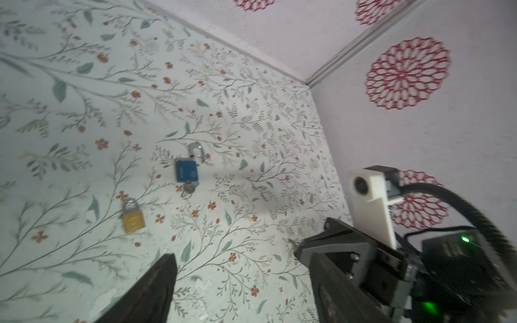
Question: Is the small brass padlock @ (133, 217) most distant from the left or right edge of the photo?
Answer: right

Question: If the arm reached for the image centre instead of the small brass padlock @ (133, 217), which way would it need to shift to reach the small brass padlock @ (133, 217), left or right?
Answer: left

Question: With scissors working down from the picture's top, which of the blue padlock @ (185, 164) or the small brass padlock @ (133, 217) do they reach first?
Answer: the blue padlock

